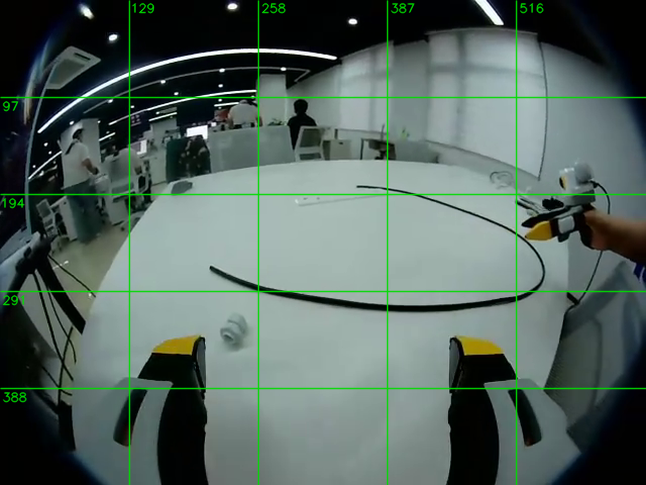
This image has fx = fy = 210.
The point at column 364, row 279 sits 285 mm from the camera.
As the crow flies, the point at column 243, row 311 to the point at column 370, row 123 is 4026 mm.
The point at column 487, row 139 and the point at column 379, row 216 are 2516 mm apart.
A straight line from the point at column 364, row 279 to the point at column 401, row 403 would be 173 mm long.
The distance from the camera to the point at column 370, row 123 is 3410 mm.
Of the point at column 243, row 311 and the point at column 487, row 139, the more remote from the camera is the point at column 487, row 139.
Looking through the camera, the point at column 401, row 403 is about 138 mm away.
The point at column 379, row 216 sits 474 mm from the camera.
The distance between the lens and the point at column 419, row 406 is 133 mm.
